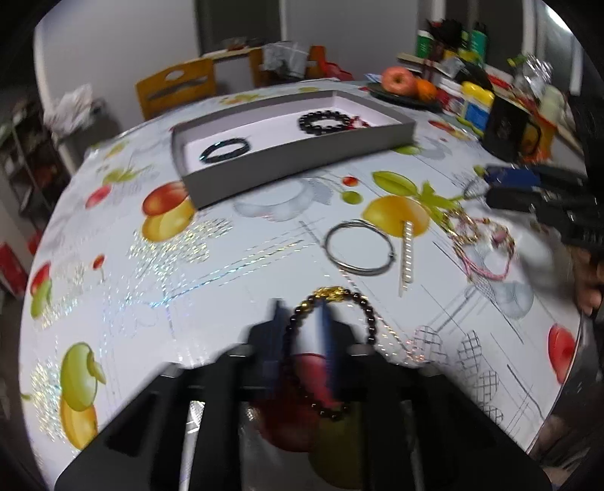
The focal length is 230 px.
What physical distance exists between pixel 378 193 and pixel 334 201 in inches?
1.76

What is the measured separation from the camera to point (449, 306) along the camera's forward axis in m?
0.127

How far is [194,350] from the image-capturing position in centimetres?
11.5

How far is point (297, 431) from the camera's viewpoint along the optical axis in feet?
0.287

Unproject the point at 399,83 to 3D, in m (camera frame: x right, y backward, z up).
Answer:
(0.219, -0.392, 0.374)

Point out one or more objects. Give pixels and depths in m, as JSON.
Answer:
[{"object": "beads", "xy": [371, 320], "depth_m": 0.125}]

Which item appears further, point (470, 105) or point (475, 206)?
point (470, 105)

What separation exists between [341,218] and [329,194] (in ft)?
0.108

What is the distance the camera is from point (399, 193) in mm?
204

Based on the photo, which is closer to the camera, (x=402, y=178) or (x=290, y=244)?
(x=290, y=244)

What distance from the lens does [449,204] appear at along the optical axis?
0.193m

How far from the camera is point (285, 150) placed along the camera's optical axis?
0.635 feet

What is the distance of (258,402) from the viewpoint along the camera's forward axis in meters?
0.097

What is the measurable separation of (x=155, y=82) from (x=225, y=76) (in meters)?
0.407

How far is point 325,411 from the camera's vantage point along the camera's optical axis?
0.306 ft

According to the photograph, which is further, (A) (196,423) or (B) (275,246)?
(B) (275,246)

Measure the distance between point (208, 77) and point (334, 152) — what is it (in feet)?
3.586

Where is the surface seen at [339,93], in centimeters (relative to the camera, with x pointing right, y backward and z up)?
(6.7, -35.3, 28.6)
